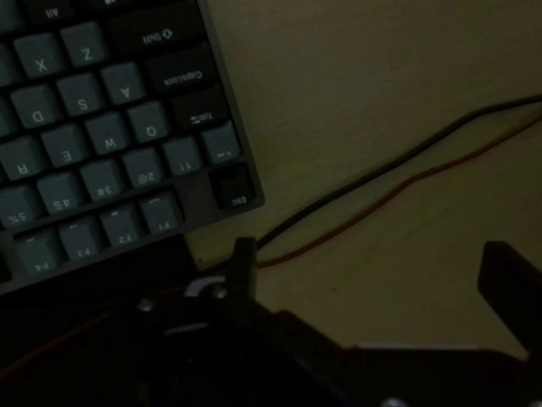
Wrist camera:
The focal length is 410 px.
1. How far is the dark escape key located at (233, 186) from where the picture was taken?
0.213 m.
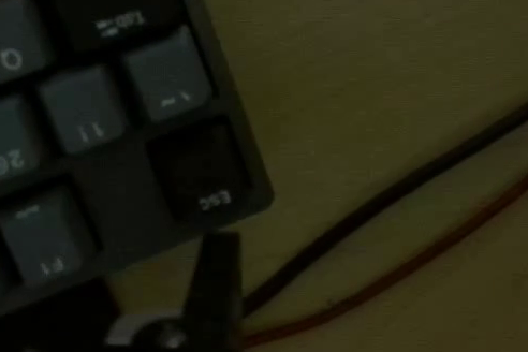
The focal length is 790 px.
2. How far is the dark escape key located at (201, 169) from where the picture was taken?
0.187 m.
